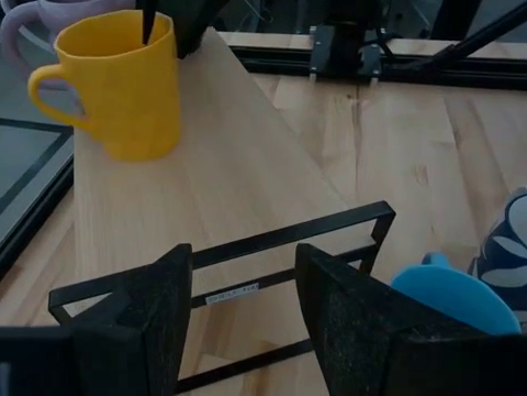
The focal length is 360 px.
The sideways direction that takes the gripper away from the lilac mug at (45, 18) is right.
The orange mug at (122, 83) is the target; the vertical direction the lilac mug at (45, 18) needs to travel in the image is down.
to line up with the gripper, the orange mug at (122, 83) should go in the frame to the right.
